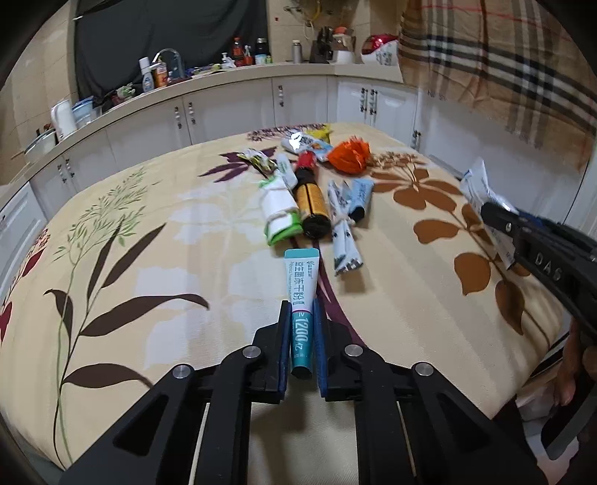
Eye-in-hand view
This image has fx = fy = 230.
cream floral tablecloth position in the image ... x=157, y=231
camera depth of the green-and-white folded packet ... 167 mm.
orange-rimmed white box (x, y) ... Not in frame.
the crumpled orange plastic bag z distance from camera ... 238 mm.
the spot at x=393, y=146-the teal-and-white toothpaste tube closer to camera ... The teal-and-white toothpaste tube.
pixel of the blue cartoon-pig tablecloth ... No blue cartoon-pig tablecloth visible.
